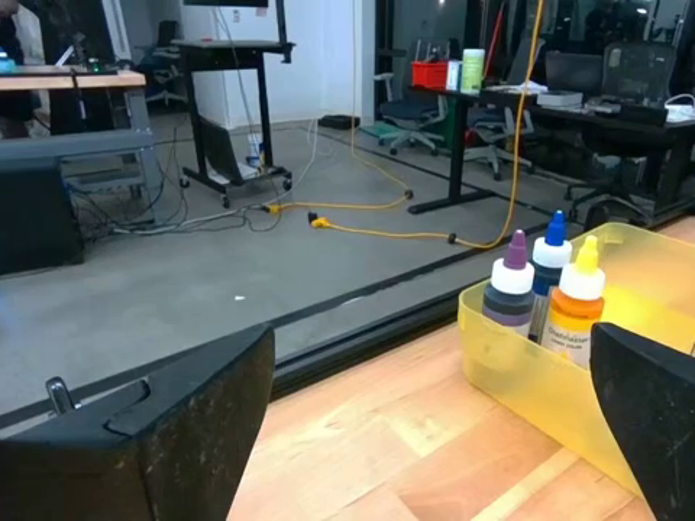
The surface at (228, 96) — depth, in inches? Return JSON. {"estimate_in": 136.6}
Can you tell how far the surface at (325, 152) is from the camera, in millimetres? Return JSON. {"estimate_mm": 4097}
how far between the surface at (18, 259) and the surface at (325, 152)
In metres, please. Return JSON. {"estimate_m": 2.403}
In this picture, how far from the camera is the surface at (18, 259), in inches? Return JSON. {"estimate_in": 92.5}
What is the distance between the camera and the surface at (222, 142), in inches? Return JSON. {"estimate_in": 112.8}
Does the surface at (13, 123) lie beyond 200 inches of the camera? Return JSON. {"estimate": false}
